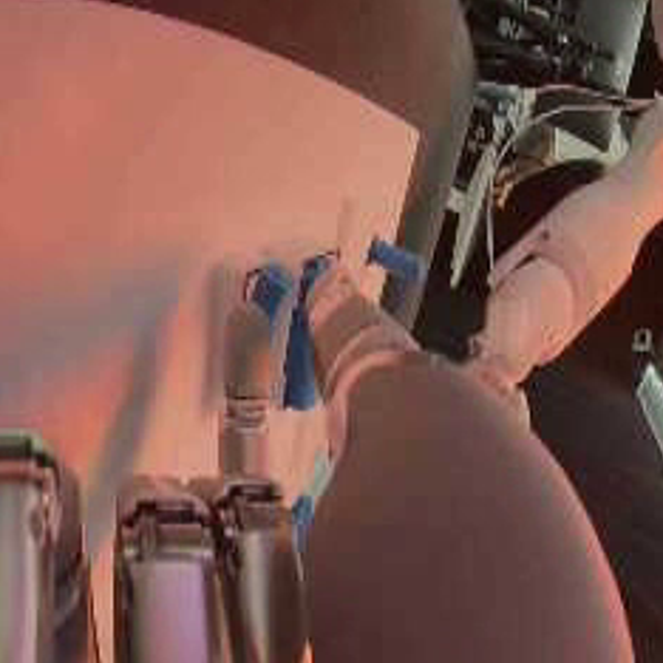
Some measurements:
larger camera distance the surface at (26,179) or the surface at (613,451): The surface at (613,451).
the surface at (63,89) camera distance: 0.07m.
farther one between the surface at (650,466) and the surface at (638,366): The surface at (638,366).
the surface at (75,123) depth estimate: 0.07m.
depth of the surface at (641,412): 2.26m.
